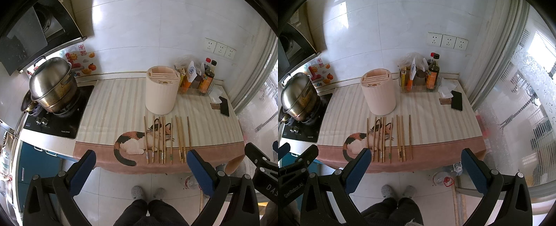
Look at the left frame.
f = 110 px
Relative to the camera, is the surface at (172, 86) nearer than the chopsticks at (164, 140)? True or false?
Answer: True.
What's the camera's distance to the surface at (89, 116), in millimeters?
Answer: 576 millimeters.
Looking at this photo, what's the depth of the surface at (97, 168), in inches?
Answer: 43.5 inches.
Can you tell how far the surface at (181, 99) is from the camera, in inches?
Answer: 24.2 inches.
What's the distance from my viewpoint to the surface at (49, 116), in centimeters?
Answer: 58.7 centimeters.
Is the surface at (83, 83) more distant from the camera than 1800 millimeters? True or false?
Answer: False.
